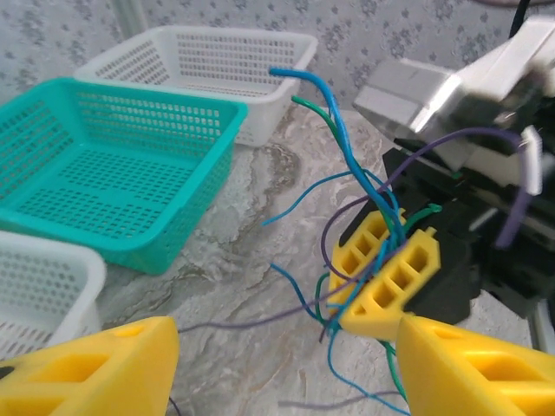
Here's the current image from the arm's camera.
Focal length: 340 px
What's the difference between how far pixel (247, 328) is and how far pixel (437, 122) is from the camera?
228 mm.
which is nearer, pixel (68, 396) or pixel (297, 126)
Pixel (68, 396).
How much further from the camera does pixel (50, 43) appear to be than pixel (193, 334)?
216 mm.
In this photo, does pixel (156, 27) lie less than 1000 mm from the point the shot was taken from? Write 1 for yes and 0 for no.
1
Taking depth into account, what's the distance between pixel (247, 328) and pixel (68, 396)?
303 mm.
